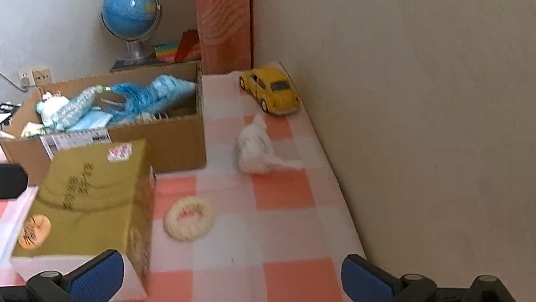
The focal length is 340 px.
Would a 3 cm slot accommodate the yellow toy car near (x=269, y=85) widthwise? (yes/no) No.
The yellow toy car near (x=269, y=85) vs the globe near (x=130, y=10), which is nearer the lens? Of the yellow toy car near (x=269, y=85) and the globe near (x=130, y=10), the camera is closer to the yellow toy car.
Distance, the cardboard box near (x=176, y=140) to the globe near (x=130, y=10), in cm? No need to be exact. The distance of the cardboard box near (x=176, y=140) from the globe near (x=130, y=10) is about 87 cm.
